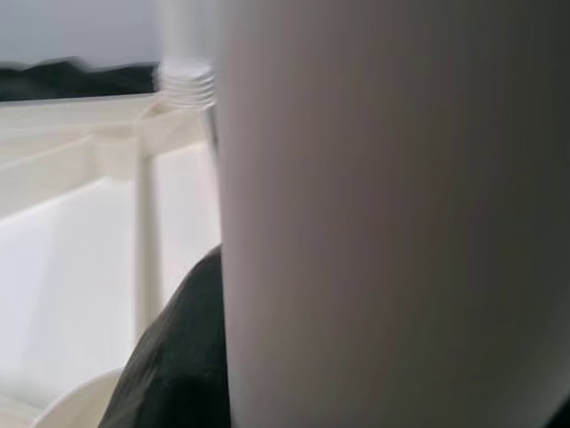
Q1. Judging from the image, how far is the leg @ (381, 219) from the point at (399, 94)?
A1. My estimate is 1.5cm.

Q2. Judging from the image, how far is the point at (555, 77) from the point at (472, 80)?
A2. My estimate is 0.9cm.

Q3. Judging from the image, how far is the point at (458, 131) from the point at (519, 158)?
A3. My estimate is 0.8cm.

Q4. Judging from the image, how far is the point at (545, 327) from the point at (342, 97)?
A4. My estimate is 4.8cm.

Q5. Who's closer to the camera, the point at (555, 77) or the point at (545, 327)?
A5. The point at (555, 77) is in front.

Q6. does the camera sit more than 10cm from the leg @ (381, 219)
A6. No.

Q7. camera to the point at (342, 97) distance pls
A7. Approximately 4.7cm.

